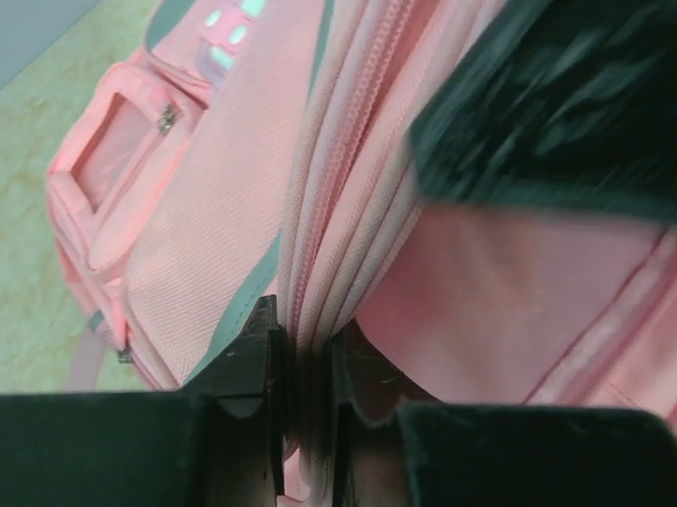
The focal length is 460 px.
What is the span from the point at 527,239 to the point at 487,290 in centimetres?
2.8

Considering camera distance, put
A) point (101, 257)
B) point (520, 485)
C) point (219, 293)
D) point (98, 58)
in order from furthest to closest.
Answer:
point (98, 58)
point (101, 257)
point (219, 293)
point (520, 485)

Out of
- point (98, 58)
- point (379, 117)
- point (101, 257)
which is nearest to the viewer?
point (379, 117)

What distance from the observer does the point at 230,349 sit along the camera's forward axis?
0.098 meters

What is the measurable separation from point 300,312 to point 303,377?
0.052ft

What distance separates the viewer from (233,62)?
22.8 cm

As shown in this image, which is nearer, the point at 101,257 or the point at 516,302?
the point at 516,302

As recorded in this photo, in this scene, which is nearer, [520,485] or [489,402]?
[520,485]

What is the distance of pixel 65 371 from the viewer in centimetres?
42.9

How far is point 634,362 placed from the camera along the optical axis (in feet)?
0.659

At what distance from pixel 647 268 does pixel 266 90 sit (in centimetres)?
17.8

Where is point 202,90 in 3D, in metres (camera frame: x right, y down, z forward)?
(-0.077, -0.092, 0.251)

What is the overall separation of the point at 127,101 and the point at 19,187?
32.3cm

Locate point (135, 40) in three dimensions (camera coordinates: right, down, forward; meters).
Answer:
(-0.223, -0.235, 0.486)

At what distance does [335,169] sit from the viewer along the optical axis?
102mm

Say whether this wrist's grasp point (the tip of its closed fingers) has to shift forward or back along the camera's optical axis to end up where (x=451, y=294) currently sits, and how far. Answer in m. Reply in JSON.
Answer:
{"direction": "forward", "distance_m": 0.053}

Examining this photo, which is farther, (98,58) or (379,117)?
(98,58)

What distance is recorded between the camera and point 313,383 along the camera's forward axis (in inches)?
4.24

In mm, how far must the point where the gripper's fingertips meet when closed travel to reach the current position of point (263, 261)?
46

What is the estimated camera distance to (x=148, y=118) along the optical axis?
0.884ft

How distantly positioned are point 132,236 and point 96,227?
0.039m

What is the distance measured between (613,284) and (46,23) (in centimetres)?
64.1

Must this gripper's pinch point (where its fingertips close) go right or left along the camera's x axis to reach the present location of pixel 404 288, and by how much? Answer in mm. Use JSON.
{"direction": "right", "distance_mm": 38}

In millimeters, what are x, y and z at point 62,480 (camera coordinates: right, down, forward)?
(-19, 15, 29)

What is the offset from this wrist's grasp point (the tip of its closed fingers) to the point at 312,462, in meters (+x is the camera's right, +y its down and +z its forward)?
(0.003, 0.031, -0.040)

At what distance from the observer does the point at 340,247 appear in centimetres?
10.1

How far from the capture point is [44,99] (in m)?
0.529
